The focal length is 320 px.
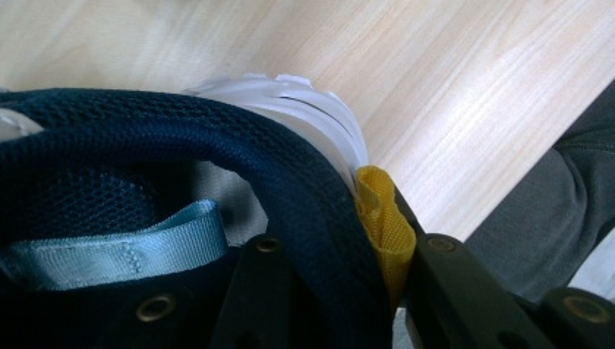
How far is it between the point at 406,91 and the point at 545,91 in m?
0.091

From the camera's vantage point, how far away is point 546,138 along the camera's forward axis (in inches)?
8.12

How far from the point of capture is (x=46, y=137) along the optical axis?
6.6 cm

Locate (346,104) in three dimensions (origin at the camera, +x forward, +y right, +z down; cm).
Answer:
(18.8, 2.3, -4.1)

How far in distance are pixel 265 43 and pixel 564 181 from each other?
316 millimetres

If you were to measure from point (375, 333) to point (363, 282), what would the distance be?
0.44 inches

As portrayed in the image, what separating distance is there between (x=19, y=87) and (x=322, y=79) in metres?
0.162

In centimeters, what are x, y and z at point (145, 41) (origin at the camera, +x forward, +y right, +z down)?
(16.9, -8.6, -7.1)

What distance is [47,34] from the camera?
0.534 ft

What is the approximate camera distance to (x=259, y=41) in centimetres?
17.5

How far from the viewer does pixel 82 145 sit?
68 mm

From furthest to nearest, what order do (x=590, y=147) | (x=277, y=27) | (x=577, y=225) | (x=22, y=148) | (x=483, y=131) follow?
(x=590, y=147)
(x=577, y=225)
(x=483, y=131)
(x=277, y=27)
(x=22, y=148)

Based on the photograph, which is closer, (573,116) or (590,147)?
(573,116)

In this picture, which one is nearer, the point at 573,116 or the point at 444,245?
the point at 444,245

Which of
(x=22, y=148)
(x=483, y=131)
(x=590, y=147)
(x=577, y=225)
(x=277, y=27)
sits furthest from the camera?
(x=590, y=147)

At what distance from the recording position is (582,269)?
29.6 cm

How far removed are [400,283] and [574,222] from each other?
31.8 centimetres

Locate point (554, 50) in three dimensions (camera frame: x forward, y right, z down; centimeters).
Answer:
(19.3, 15.1, -7.6)

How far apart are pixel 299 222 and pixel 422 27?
0.531ft

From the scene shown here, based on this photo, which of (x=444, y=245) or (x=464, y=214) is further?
(x=464, y=214)

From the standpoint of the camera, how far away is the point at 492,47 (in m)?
0.189

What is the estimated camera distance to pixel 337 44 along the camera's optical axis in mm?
180

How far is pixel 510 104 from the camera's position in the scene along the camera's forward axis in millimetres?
198
